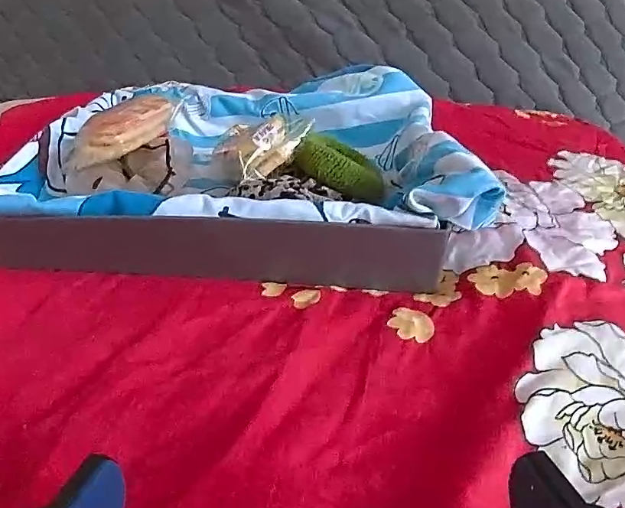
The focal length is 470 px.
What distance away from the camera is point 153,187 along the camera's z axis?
0.935 ft

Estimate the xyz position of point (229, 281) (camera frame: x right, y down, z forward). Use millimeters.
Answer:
(-44, 14, 247)

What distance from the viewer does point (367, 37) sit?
1.974 feet

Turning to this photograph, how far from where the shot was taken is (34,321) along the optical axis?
0.221 metres

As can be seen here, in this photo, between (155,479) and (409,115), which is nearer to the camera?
(155,479)

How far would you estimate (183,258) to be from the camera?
248 mm

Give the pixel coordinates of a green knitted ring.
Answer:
(340, 168)

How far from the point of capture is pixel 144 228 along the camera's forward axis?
23.9 centimetres

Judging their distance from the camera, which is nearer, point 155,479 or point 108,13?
point 155,479

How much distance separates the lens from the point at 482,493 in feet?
0.440

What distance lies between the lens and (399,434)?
167 mm

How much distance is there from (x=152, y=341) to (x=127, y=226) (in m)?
0.069

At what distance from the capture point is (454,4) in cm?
57.2

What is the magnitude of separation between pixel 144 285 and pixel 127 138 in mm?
108

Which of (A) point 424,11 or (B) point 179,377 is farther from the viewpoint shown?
(A) point 424,11

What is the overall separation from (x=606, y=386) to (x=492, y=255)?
0.106 meters

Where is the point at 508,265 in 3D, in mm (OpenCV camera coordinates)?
(109, 4, 247)

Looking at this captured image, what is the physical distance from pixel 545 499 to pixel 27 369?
218 mm
